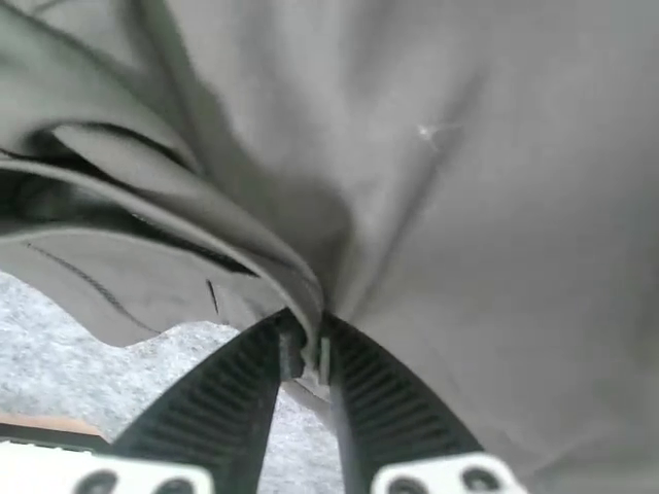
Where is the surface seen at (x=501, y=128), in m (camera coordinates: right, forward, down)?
(0.043, 0.123, -0.031)

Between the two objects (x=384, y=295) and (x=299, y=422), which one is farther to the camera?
(x=299, y=422)

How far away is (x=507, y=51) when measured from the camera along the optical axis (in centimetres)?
11.3

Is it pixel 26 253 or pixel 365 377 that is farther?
pixel 26 253

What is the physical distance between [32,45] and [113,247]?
0.06m

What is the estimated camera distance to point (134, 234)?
13.9 cm

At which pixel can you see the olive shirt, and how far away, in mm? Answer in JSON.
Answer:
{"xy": [463, 205], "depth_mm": 135}

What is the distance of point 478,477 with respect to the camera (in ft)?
0.24

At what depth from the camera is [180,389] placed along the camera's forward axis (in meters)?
0.09

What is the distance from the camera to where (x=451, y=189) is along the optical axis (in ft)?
0.43

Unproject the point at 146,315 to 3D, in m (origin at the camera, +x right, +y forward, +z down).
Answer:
(-0.068, 0.165, 0.024)

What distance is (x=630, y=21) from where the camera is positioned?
0.354 feet

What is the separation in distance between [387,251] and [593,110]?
0.216 ft

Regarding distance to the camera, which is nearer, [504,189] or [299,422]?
[504,189]

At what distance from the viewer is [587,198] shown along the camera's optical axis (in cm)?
13.0

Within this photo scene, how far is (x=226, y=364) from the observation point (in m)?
0.10

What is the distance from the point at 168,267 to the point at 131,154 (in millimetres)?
41

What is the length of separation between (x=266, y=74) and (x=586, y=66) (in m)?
0.08
